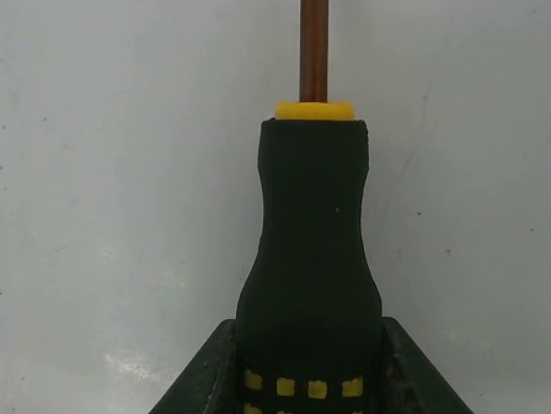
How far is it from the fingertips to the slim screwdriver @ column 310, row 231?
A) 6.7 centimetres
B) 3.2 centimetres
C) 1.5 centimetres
B
